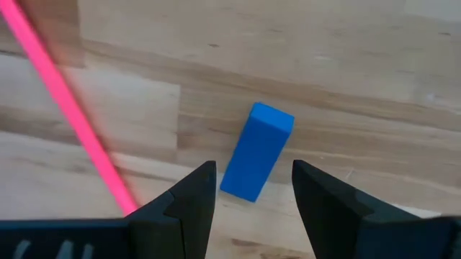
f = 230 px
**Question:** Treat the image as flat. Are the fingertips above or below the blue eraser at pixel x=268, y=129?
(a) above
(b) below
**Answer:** (b)

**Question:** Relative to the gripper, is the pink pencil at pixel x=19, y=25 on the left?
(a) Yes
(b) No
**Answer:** (a)

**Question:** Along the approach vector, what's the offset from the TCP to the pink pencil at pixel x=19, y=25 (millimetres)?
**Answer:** 20mm.

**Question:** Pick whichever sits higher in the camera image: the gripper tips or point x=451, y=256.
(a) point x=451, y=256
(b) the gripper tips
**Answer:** (b)

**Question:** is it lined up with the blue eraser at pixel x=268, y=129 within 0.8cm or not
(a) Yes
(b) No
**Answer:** (b)

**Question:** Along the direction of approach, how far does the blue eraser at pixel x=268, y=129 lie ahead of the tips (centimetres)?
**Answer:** 0.6cm.

